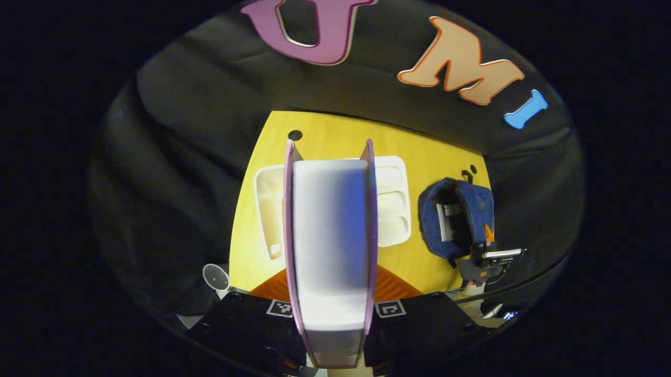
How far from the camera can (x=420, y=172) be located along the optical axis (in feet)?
1.94

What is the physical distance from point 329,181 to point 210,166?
2.447 ft

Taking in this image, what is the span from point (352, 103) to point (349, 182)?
0.49 metres

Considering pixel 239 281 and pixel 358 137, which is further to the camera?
pixel 358 137

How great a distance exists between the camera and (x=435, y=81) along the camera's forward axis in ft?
0.88

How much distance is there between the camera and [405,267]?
489 mm

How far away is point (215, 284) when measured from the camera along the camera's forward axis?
29.22 inches

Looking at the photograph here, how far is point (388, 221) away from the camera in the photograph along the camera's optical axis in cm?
40.1

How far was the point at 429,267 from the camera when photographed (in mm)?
493

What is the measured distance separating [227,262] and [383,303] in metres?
1.28

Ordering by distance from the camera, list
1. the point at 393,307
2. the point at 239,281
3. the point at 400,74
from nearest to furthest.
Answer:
1. the point at 393,307
2. the point at 400,74
3. the point at 239,281

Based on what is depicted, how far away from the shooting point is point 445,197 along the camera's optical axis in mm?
520

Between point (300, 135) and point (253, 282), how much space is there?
0.61m

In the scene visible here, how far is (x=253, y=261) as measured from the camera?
452mm

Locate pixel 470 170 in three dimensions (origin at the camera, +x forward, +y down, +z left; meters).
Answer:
(0.622, -0.122, -0.660)

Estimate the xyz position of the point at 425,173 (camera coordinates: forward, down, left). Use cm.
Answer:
(59.2, -8.7, -35.5)

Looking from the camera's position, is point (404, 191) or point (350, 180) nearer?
point (350, 180)

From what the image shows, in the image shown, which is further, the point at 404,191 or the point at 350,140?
the point at 350,140

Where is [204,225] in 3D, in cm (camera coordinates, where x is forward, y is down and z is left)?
(65.4, 19.6, 67.6)

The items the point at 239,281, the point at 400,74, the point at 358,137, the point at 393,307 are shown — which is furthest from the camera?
the point at 358,137

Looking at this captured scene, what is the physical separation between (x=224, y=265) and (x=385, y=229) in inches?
43.85

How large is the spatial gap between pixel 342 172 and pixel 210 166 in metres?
0.75

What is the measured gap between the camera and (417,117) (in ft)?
1.53
